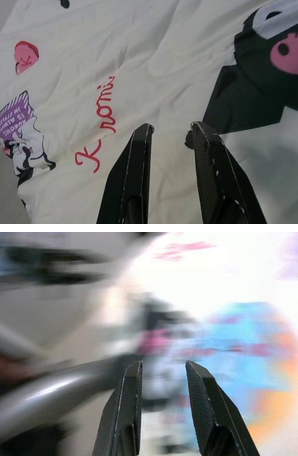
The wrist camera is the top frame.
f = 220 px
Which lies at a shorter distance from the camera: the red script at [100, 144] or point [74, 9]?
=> The red script at [100, 144] is the nearer one.
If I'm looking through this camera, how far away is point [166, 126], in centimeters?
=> Roughly 22 cm from the viewpoint.
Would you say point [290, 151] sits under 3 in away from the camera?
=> no
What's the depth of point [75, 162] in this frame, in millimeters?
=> Depth: 277 mm.
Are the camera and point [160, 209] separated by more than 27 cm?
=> no
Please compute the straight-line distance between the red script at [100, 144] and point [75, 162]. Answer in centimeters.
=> Estimated: 4 cm.
